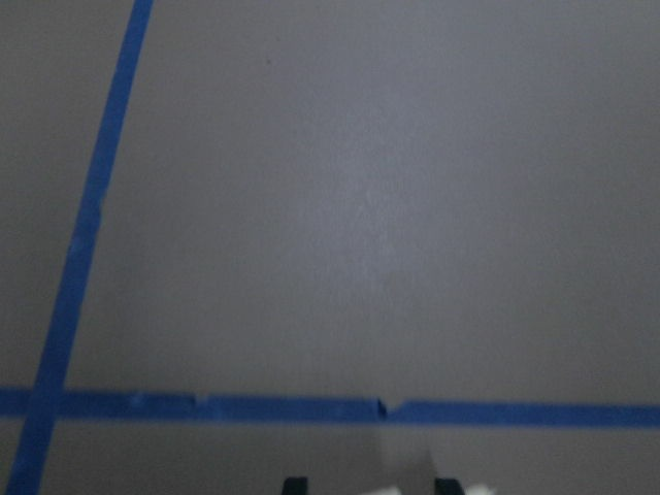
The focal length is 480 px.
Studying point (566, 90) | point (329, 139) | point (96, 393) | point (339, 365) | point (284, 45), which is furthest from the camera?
point (566, 90)

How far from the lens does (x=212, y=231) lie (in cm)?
21.5

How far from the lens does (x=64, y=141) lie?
221 mm

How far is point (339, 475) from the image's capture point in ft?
0.585

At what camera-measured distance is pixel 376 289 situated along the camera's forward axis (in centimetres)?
21.8

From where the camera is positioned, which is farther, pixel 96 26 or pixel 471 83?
pixel 471 83

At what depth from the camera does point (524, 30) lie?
33.5 centimetres

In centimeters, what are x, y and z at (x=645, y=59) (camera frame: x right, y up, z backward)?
(23.0, 13.7, -34.8)

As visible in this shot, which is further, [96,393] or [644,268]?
[644,268]

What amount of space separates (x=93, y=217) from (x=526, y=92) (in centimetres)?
26.2

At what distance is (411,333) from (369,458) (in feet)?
0.182

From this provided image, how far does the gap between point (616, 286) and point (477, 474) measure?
0.416 ft

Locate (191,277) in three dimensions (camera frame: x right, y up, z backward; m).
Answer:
(-0.060, -0.014, -0.203)

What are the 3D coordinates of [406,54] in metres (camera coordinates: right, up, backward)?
(0.047, 0.120, -0.298)

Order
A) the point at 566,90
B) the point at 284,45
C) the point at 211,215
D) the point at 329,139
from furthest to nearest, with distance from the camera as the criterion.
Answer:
the point at 566,90, the point at 284,45, the point at 329,139, the point at 211,215

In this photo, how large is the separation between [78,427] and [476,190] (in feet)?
0.696

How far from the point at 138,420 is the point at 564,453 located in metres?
0.172

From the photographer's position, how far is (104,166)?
219mm

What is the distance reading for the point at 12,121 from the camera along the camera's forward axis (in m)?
0.221

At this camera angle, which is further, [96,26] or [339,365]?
[96,26]

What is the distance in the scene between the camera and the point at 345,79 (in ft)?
0.909

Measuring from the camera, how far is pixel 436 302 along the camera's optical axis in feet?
0.725

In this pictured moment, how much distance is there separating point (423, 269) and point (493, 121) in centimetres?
11.6
